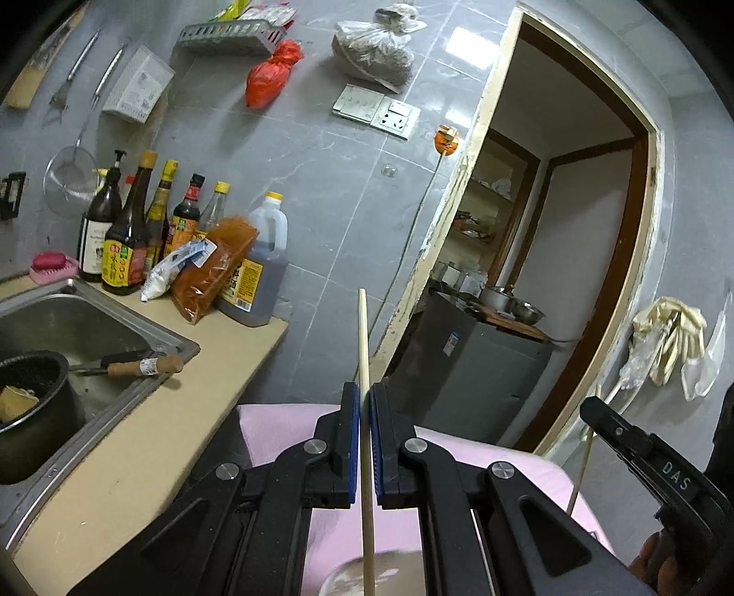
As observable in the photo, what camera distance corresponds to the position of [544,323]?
1.250 metres

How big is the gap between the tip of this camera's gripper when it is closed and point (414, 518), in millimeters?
211

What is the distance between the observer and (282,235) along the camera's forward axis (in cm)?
49.1

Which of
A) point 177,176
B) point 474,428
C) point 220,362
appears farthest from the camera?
point 474,428

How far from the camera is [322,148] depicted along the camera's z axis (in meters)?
0.508

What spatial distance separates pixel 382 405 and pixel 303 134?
59.6 centimetres

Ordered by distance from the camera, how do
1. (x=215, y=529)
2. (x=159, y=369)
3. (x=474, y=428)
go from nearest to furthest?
(x=215, y=529), (x=159, y=369), (x=474, y=428)

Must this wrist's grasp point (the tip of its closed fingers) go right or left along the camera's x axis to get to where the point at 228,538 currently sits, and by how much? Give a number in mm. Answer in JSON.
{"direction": "left", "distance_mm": 31}

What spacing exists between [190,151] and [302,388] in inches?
25.50

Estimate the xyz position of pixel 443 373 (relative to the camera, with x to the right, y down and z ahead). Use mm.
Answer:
(331, 220, 1114)

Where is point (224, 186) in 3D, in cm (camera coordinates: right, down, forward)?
(-28.9, -27.9, 49.4)

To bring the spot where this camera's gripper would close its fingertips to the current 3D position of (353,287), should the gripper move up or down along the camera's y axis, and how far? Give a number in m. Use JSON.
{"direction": "up", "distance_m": 0.104}

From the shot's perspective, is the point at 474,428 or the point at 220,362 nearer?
the point at 220,362

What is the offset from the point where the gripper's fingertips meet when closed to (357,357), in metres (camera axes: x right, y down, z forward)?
(-0.012, 0.051, 0.516)

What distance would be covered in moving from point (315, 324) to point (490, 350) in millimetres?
754

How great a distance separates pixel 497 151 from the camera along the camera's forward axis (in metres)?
1.650

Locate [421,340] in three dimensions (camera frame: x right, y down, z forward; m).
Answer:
(0.300, 0.106, 1.429)

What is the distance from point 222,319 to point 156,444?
12.82 inches

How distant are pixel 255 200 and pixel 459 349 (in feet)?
2.899

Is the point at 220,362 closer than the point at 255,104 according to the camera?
Yes

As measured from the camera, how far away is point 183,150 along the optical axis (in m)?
0.488

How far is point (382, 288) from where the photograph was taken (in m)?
0.601

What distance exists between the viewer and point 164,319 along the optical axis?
397 millimetres

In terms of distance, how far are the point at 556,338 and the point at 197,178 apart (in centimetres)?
149.5

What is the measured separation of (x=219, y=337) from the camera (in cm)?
43.3

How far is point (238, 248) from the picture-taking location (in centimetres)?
45.0

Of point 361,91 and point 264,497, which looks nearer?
point 264,497
